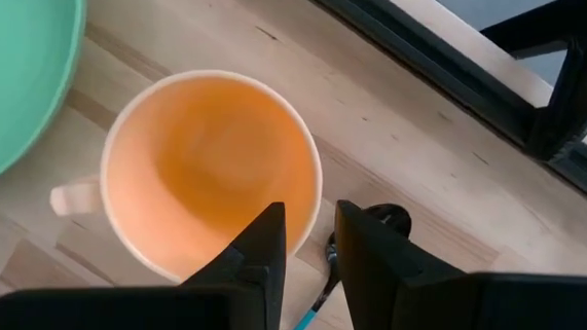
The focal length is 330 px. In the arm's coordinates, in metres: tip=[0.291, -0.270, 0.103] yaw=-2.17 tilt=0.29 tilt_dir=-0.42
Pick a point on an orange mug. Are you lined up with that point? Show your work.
Orange mug: pixel (210, 155)
Spot straight below the gripper: (300, 173)
Error right in the image ~ -0.053 m
Error up in the image ~ 0.014 m
Image right, in the arm's axes = (cos(yaw), sin(yaw)) = (cos(-2.17), sin(-2.17)) = (-0.564, -0.826)
Image up, in the arm's axes = (-sin(yaw), cos(yaw)) = (0.826, -0.564)
Move = error right * image right + error up * image up = -0.053 * (-0.564, -0.826) + 0.014 * (0.826, -0.564) = (0.041, 0.036) m
Target = tip + move = (0.291, -0.270) + (0.041, 0.036) = (0.332, -0.234) m
Distance to move = sqrt(0.041**2 + 0.036**2) = 0.055 m
Lined up (within 0.02 m)? 0.055 >= 0.02, so no
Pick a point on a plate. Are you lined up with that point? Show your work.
Plate: pixel (13, 11)
Spot straight below the gripper: (300, 173)
Error right in the image ~ -0.179 m
Error up in the image ~ 0.101 m
Image right, in the arm's axes = (cos(yaw), sin(yaw)) = (cos(-2.17), sin(-2.17)) = (-0.564, -0.826)
Image up, in the arm's axes = (-sin(yaw), cos(yaw)) = (0.826, -0.564)
Move = error right * image right + error up * image up = -0.179 * (-0.564, -0.826) + 0.101 * (0.826, -0.564) = (0.184, 0.091) m
Target = tip + move = (0.291, -0.270) + (0.184, 0.091) = (0.475, -0.179) m
Distance to move = sqrt(0.184**2 + 0.091**2) = 0.205 m
Lined up (within 0.02 m)? 0.205 >= 0.02, so no
